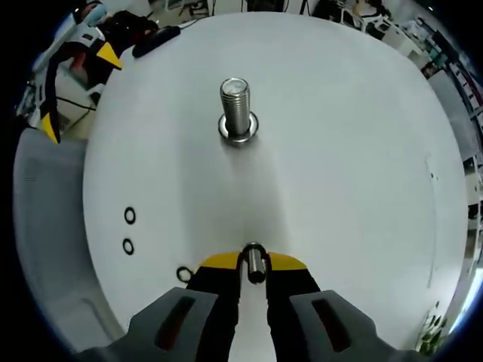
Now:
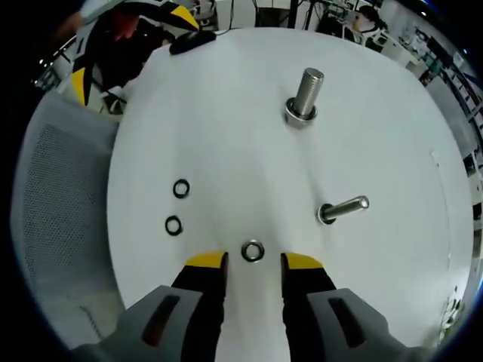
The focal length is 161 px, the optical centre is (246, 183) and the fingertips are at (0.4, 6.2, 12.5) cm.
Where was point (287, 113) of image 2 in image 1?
[223, 132]
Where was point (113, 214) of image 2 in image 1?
[90, 232]
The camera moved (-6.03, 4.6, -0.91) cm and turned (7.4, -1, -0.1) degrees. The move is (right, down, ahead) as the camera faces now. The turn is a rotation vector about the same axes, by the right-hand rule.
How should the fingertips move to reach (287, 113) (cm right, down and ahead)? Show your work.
In image 1: (223, 132)
Lens distortion: too large to triangulate
Estimated depth ≈ 15.3 cm
Right of the camera ≈ 4.3 cm
Down from the camera ≈ -7.4 cm
Offset = (right, down, depth) - fingertips = (4.3, -7.4, 15.3) - (0.4, 6.2, 12.5) = (3.9, -13.6, 2.8) cm
Is that point where the fingertips would close? no
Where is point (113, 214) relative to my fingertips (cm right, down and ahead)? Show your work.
In image 1: (90, 232)
Lens distortion: too large to triangulate
Estimated depth ≈ 13.7 cm
Right of the camera ≈ -15.5 cm
Down from the camera ≈ 3.6 cm
Offset = (right, down, depth) - fingertips = (-15.5, 3.6, 13.7) - (0.4, 6.2, 12.5) = (-15.9, -2.6, 1.2) cm
Is that point where the fingertips would close? no
